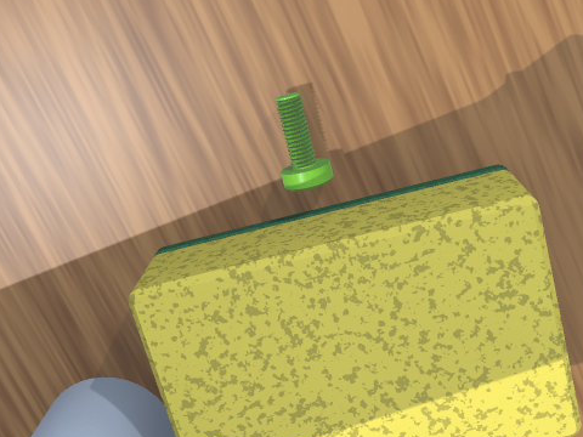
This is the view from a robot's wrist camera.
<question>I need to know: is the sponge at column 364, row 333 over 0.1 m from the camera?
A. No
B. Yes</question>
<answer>B</answer>
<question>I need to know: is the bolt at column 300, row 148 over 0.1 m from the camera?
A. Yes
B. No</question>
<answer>A</answer>
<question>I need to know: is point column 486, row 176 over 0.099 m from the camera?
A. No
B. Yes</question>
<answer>B</answer>
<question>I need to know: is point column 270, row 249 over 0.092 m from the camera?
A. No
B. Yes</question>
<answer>B</answer>
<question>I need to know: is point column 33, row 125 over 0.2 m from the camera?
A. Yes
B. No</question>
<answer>A</answer>
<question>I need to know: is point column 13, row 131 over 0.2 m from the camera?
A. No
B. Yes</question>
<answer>B</answer>
